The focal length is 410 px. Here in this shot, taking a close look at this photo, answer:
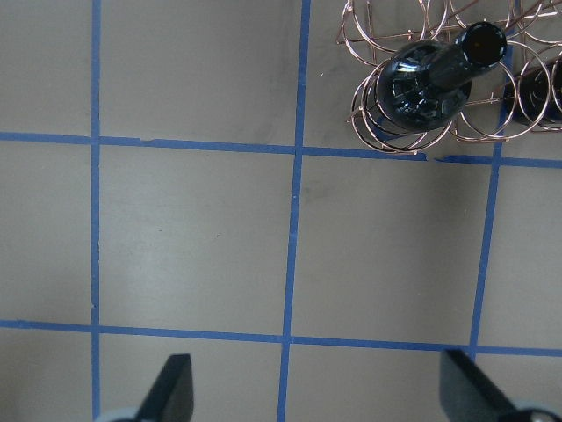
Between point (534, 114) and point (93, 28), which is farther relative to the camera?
point (93, 28)

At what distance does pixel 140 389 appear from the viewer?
0.532 metres

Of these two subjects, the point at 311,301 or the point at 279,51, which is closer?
the point at 279,51

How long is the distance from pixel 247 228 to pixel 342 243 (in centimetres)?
11.9

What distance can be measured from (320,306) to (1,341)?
41.9 centimetres

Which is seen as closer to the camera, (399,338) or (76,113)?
(76,113)

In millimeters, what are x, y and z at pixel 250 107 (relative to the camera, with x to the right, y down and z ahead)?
(-42, -119, 481)

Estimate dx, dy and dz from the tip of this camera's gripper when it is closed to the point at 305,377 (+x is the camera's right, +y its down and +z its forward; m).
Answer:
(0.014, 0.160, 0.367)

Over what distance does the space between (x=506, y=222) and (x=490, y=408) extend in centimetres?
44.3

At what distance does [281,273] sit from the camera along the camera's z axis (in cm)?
50.9

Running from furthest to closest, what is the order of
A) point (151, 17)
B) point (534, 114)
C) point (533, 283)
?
point (533, 283), point (151, 17), point (534, 114)

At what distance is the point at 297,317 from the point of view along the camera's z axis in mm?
516

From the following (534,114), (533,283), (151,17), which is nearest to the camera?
(534,114)

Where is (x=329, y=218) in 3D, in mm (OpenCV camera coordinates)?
(53, 12, 498)

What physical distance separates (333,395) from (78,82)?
502mm

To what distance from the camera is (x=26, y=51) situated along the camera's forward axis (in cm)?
47.5

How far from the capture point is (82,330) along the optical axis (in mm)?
522

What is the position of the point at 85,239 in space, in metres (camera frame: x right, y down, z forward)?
(-0.250, 0.039, 0.505)

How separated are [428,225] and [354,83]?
193 mm

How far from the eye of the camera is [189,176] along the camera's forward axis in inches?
19.42

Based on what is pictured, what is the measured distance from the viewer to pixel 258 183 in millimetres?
493

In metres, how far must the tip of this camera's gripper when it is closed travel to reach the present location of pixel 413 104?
0.225

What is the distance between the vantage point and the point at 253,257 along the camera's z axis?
0.506 metres

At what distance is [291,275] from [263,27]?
0.297 metres

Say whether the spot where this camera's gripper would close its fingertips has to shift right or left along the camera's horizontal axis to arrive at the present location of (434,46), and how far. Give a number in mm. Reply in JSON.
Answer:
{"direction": "right", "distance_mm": 102}

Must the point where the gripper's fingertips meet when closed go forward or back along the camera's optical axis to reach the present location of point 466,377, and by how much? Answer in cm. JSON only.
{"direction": "back", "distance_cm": 3.6}

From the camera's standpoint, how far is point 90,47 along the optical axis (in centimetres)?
47.4
